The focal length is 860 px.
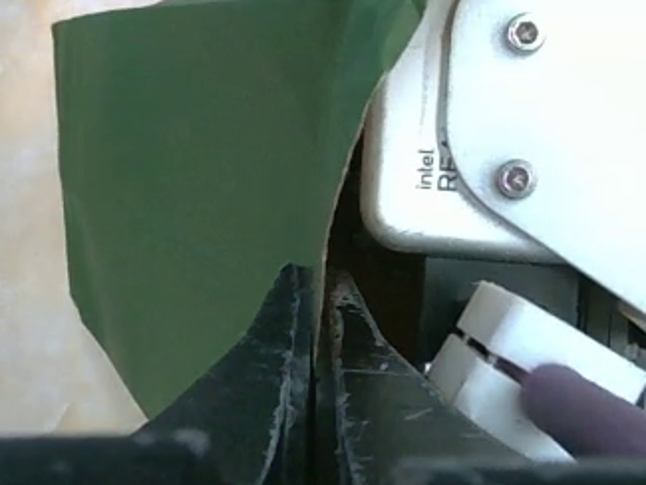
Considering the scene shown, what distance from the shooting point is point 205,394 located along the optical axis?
93 millimetres

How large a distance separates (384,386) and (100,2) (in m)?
0.416

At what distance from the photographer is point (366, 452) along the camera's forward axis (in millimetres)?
77

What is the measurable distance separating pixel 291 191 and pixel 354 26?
0.102 ft

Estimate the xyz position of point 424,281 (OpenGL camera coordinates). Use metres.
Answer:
(0.015, -0.006, -0.130)

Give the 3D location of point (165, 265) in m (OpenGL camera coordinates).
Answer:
(-0.032, -0.004, -0.175)

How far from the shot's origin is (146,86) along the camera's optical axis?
0.177 metres

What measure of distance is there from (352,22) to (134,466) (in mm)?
95

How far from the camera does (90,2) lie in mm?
461

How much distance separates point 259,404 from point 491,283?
4.9cm

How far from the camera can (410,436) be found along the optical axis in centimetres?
8.1

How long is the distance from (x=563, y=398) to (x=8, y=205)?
1.132 feet

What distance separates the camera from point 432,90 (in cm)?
11.9

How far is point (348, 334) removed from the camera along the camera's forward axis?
0.114 meters

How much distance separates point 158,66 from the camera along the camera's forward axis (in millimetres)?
174

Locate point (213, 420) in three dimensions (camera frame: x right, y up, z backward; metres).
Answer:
(-0.011, -0.017, -0.086)

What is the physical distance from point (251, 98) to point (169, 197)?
3.6cm

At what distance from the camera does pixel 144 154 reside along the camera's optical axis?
0.586ft

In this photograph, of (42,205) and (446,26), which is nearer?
(446,26)
